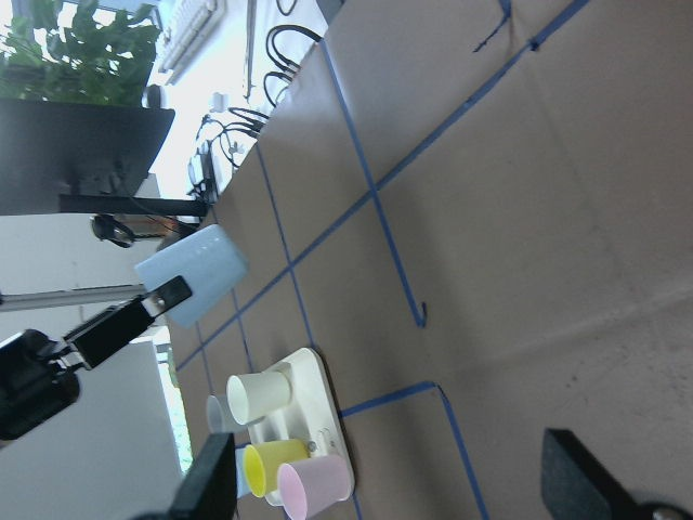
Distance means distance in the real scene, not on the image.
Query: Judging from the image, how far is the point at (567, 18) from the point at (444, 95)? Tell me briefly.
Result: Somewhere around 14.0 cm.
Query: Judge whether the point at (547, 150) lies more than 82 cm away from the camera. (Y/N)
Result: N
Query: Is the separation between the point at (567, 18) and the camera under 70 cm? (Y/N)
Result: Y
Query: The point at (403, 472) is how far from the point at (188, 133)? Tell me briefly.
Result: Somewhere around 107.5 cm.
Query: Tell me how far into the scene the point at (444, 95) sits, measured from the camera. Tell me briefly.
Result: The depth is 52.4 cm.
